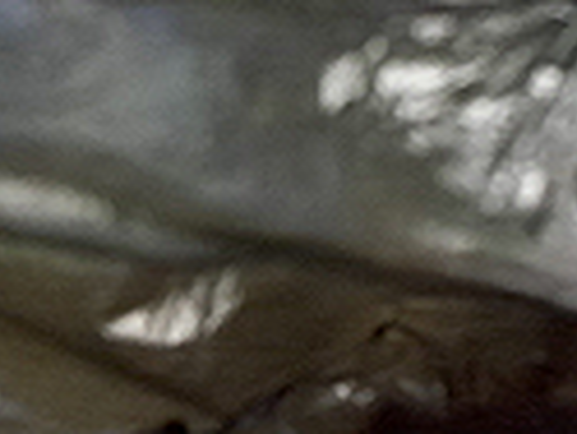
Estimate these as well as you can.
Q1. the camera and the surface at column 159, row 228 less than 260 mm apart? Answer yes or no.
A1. yes

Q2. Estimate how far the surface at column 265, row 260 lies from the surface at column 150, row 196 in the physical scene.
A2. 39 mm

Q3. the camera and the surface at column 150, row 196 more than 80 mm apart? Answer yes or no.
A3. yes

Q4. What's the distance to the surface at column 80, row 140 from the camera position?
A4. 114 mm

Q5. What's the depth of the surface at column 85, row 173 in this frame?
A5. 114 mm

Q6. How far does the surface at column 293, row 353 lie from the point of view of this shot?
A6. 128 mm

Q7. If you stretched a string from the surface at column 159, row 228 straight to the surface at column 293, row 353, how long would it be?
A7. 55 mm

